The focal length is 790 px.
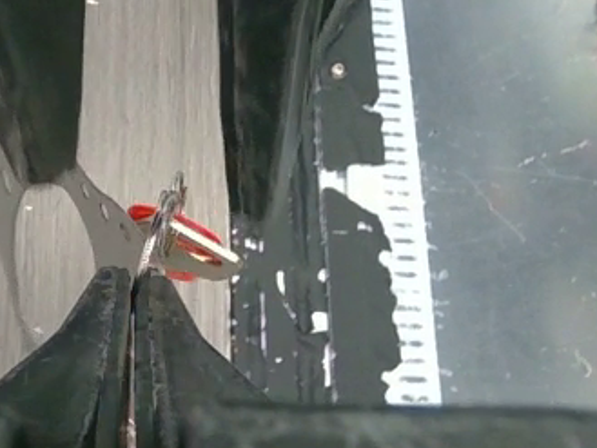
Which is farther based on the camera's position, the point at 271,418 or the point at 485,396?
the point at 485,396

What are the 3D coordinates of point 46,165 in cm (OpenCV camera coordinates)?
(-4.0, -0.9, 11.9)

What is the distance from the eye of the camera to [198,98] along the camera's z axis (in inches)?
20.75

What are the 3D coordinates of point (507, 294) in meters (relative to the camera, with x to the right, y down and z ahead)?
(0.128, 0.044, 0.536)

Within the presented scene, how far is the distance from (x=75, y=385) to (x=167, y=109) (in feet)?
1.469

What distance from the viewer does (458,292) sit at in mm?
527

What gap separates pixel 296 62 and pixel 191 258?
6.4 centimetres

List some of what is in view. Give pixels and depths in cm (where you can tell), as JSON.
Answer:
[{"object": "keyring", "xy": [86, 207]}, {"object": "red key", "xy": [193, 240], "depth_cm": 15.6}]

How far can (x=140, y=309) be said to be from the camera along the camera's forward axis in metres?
0.118

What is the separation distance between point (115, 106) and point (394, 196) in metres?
0.194

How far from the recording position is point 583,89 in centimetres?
60.5

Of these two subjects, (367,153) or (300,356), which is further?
(367,153)

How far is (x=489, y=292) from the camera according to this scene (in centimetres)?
53.2

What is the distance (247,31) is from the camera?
0.096 metres

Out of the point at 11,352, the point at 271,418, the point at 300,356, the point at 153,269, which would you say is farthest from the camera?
the point at 300,356

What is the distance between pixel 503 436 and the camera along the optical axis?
0.120 ft

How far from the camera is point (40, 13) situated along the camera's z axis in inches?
4.37

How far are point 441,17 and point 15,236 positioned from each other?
0.346 m
